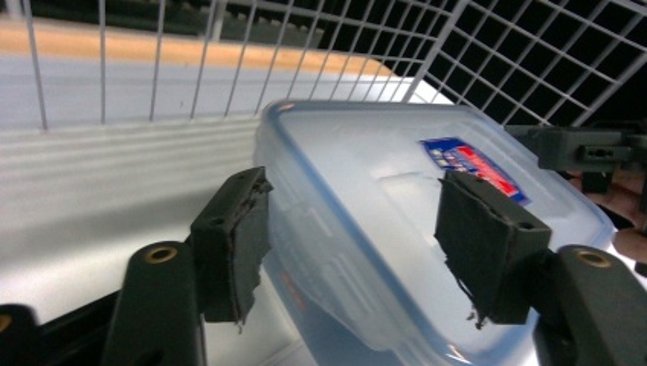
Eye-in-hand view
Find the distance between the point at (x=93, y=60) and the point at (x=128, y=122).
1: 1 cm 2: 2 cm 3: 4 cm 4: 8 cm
4
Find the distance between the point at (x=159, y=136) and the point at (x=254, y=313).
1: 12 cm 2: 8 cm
1
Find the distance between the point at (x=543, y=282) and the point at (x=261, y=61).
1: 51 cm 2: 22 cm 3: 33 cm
3
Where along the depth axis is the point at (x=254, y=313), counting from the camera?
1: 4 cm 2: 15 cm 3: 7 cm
2
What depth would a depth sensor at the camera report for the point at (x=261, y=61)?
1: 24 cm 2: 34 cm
2
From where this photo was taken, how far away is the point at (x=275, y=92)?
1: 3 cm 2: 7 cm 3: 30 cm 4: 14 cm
3
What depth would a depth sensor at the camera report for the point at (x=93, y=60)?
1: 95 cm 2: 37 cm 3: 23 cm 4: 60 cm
3
